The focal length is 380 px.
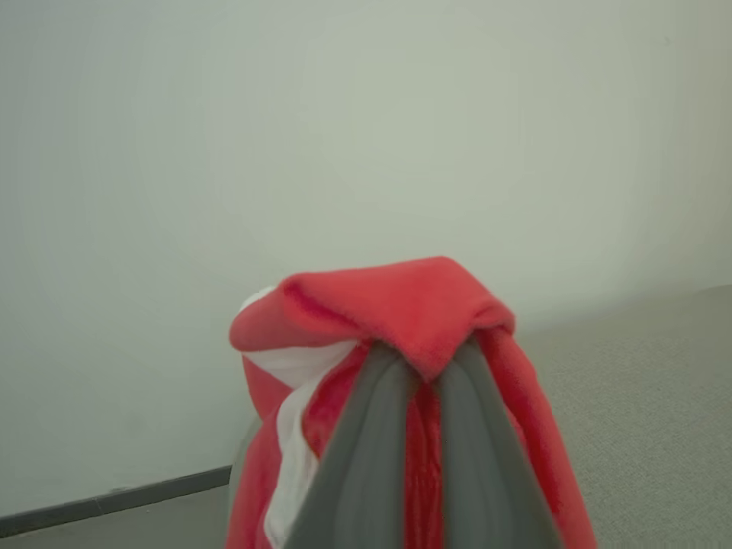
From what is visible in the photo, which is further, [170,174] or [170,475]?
[170,475]

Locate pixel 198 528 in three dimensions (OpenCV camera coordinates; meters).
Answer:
(-0.341, 0.516, 0.755)

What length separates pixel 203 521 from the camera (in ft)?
2.525

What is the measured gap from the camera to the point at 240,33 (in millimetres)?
553

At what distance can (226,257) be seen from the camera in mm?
650

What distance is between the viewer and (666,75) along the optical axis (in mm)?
688

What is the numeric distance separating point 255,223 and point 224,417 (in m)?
0.391

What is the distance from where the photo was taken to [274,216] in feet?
2.109

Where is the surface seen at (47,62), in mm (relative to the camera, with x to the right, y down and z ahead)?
(-414, -276, 529)

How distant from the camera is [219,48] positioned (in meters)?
0.555

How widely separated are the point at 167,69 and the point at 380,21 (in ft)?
1.012

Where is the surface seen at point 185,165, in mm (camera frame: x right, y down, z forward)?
(-266, -162, 598)

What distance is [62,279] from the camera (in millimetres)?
620

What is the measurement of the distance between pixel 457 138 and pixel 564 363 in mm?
410

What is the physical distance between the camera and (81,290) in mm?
629

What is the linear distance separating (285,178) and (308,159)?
4.7 centimetres

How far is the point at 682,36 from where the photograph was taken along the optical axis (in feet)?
2.196

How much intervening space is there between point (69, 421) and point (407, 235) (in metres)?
0.689

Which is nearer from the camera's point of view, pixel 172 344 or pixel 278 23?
pixel 278 23

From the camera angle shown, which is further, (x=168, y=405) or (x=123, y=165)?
(x=168, y=405)

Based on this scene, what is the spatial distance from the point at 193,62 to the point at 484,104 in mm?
447
